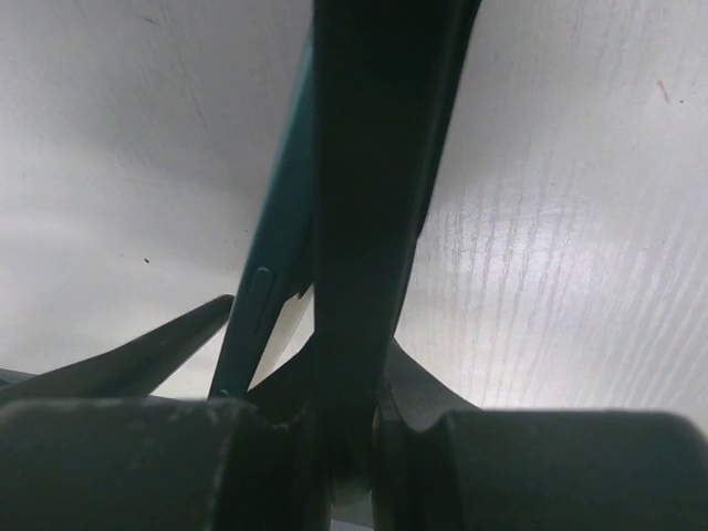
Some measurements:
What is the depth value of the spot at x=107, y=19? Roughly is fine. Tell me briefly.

Looks like 117 millimetres.

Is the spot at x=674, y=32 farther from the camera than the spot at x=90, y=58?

No.

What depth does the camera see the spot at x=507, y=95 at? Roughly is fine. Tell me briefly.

I'd say 105 millimetres.

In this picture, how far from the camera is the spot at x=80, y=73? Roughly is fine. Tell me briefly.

The camera is 131 millimetres from the spot at x=80, y=73.

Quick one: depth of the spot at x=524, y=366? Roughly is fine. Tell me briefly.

The camera is 177 millimetres from the spot at x=524, y=366.

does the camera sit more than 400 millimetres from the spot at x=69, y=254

No.

